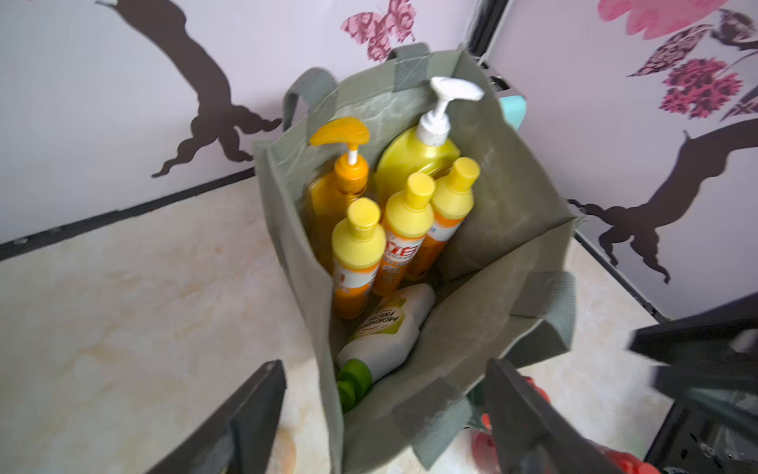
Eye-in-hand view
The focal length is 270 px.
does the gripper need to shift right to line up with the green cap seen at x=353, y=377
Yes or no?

No

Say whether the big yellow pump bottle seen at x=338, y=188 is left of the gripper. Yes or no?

Yes

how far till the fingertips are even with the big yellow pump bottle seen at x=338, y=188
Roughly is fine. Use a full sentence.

In the gripper's forward direction, the gap from the tips to the big yellow pump bottle seen at x=338, y=188 measures 21 cm.

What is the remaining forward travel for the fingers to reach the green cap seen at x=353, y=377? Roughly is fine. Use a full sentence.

Measured along the approach axis, the fingertips are short of the green cap seen at x=353, y=377 by 10 cm.

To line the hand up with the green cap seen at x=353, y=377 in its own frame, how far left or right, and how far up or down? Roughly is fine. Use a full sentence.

It's 3 cm to the left and 14 cm down in the gripper's frame.

